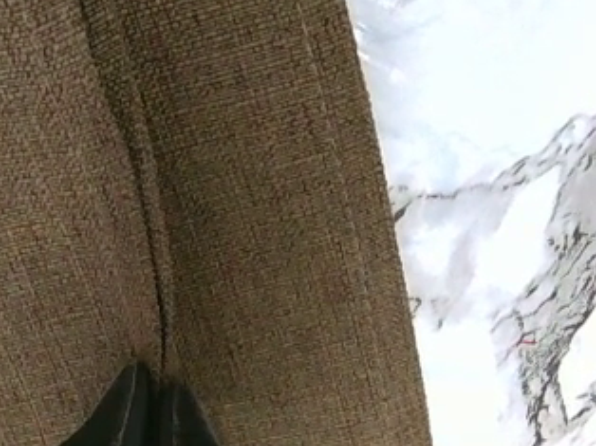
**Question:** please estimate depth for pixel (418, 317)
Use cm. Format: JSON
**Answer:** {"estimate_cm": 15.4}

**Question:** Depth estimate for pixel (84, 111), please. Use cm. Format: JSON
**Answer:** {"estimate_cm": 12.2}

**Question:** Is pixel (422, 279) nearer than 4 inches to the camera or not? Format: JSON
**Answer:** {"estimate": false}

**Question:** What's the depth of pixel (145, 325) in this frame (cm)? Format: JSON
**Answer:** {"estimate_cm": 14.0}

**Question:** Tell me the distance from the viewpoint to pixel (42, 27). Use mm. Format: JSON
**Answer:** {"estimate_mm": 116}

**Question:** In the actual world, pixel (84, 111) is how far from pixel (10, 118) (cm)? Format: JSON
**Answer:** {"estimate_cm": 1.2}

